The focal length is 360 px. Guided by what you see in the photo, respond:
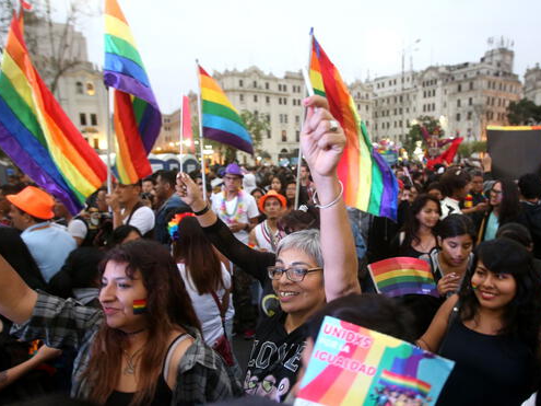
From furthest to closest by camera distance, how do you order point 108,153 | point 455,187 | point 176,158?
1. point 176,158
2. point 455,187
3. point 108,153

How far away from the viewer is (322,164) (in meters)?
1.47

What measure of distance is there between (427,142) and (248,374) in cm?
2153

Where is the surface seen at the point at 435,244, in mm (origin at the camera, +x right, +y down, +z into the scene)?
(1705, 430, 3765)

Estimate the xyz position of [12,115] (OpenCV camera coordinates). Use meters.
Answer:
(-2.54, -0.86, 3.40)

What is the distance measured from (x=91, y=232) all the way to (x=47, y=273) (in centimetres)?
146

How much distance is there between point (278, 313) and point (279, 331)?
14 centimetres

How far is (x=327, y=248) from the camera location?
5.05 feet

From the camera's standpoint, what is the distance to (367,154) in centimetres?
334

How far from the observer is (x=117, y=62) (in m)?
4.18

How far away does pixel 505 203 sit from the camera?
4.54 m

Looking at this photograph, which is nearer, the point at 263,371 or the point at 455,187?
the point at 263,371

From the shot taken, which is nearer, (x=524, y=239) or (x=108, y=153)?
(x=524, y=239)

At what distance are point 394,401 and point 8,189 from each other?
20.1ft

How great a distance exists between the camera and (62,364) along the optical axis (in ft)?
7.77

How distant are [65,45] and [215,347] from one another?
56.8 ft

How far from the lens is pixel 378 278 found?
274 centimetres

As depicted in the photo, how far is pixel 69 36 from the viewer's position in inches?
1431

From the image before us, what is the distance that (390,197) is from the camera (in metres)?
3.32

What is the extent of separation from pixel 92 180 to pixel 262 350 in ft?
9.99

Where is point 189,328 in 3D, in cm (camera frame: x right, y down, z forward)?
(-42, 66, 184)

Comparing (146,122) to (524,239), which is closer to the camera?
(524,239)

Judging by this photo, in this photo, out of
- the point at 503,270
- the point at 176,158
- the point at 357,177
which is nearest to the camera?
the point at 503,270
